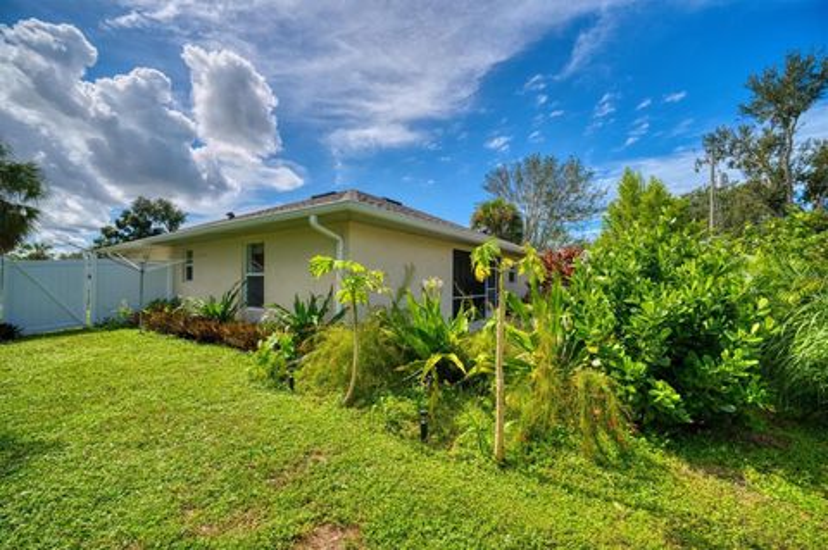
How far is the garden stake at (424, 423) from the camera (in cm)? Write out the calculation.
Edges: (424, 408), (423, 442)
Actual size ≈ 30.9 cm
Apparent size = √((424 − 423)² + (442 − 408)²) = 34 px
Focal length ≈ 340 px
Depth = focal length × actual size ÷ apparent size = 340 × 30.9 ÷ 34 = 309.0 cm
